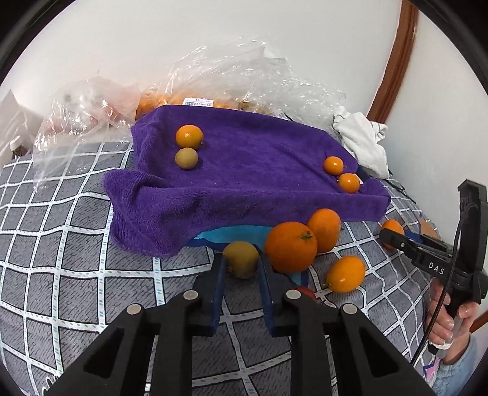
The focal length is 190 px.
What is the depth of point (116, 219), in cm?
12.1
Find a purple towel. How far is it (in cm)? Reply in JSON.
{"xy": [258, 172], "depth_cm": 22.4}
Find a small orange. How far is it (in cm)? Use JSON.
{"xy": [188, 135], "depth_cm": 20.4}
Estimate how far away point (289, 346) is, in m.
0.101
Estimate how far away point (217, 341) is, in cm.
9.4
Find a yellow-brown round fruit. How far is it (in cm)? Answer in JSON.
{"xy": [241, 256], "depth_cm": 11.9}
